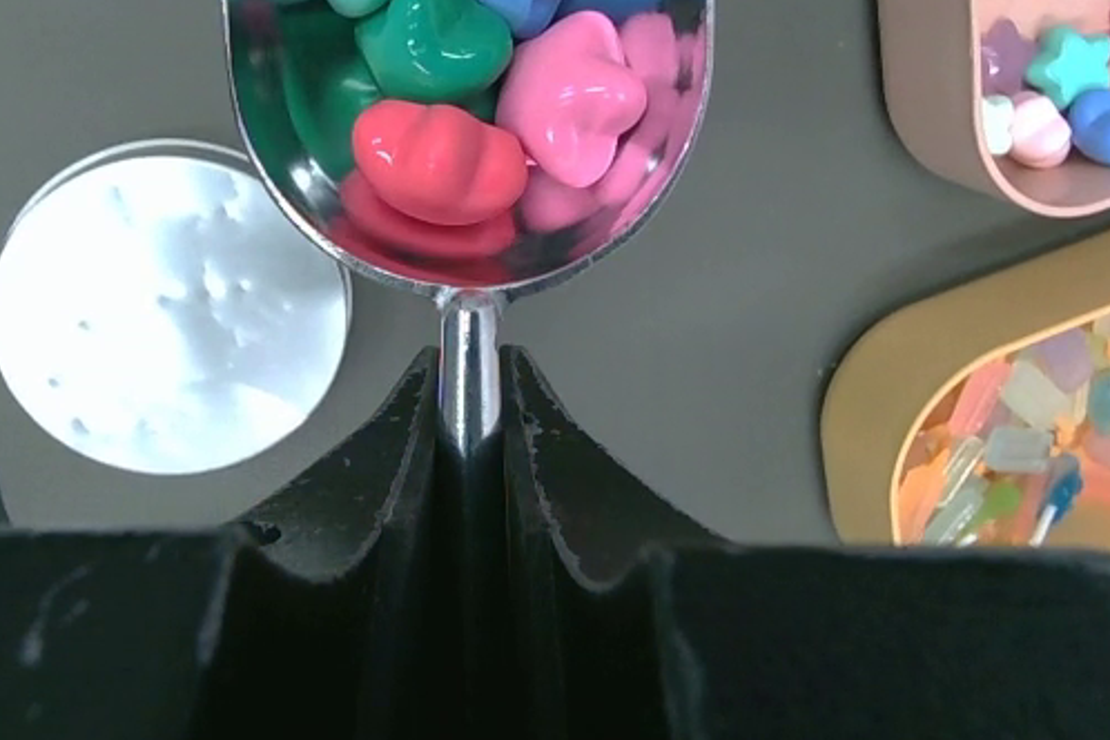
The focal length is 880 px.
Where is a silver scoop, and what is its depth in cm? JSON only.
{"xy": [469, 293], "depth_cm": 10.9}
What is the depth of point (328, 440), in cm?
24.0
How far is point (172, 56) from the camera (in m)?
0.202
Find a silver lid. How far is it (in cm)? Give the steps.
Pixel: (168, 322)
Edge pixels: (45, 185), (275, 441)
Apparent size = √((275 − 45)² + (441 − 185)²) = 344 px
True size ≈ 8.3 cm
Distance from the camera = focal length × true size / apparent size = 880 × 8.3 / 344 = 21.2 cm
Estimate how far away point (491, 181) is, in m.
0.109
